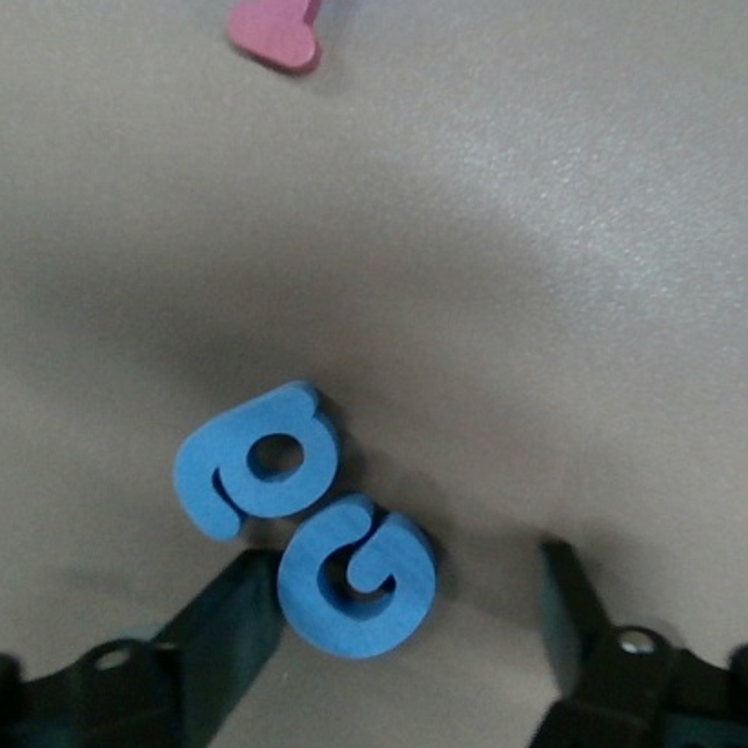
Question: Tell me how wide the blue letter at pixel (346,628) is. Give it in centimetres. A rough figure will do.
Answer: Approximately 3 cm.

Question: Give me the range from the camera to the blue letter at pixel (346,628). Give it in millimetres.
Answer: Approximately 139 mm.

